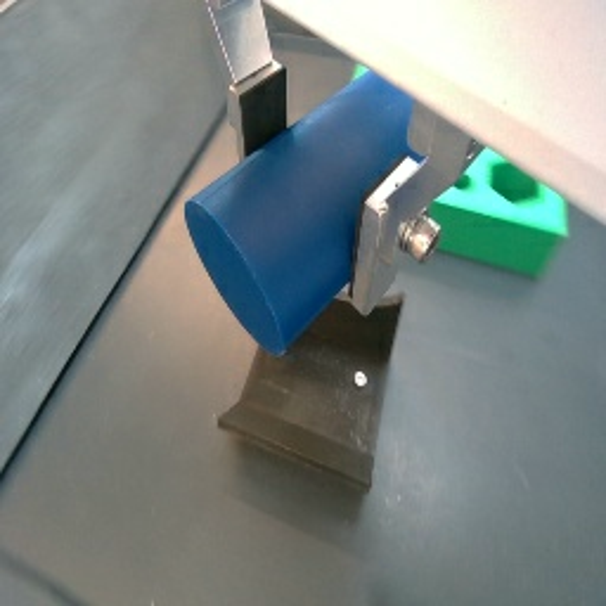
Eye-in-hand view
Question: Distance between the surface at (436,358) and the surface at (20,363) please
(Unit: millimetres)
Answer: 377 millimetres.

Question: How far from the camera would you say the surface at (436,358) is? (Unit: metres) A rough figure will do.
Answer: 0.34 metres.

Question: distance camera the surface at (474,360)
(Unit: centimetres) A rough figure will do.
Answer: 34 centimetres.

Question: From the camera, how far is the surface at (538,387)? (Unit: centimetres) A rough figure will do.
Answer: 32 centimetres.

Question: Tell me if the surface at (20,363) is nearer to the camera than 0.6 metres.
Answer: Yes.

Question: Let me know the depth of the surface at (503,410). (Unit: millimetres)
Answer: 314 millimetres.

